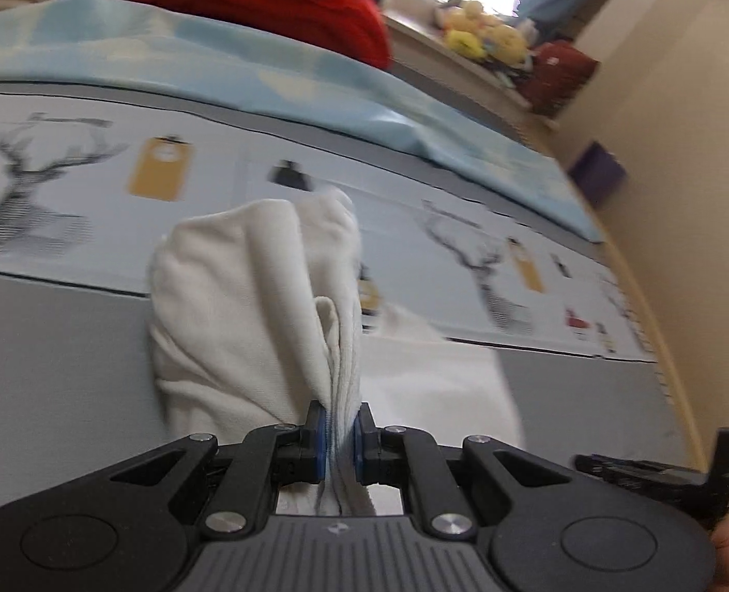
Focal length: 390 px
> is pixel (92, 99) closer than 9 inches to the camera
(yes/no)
No.
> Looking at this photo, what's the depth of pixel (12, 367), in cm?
Roughly 19.5 centimeters.
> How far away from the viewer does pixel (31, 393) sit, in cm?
Roughly 19.6 centimeters.
